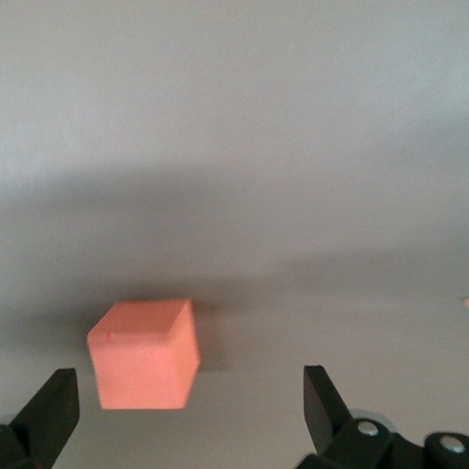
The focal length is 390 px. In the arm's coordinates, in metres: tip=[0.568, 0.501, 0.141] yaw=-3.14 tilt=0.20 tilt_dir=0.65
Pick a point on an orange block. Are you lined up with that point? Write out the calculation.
Orange block: at (142, 344)
Spot straight below the gripper: (230, 266)
Gap right in the picture ≈ -0.045 m
Gap up in the picture ≈ -0.026 m
Picture right, in the arm's axes = (cos(yaw), sin(yaw)) = (cos(-3.14), sin(-3.14)) = (-1.000, -0.002)
Picture up, in the arm's axes = (-sin(yaw), cos(yaw)) = (0.002, -1.000)
Move = gap right · picture right + gap up · picture up = -0.045 · (-1.000, -0.002) + (-0.026) · (0.002, -1.000) = (0.045, 0.026) m
New position = tip + move = (0.568, 0.501) + (0.045, 0.026) = (0.613, 0.527) m
Length of the move = √(0.045² + 0.026²) = 0.052 m
Lined up (within 0.02 m)? 0.052 ≥ 0.02, so no
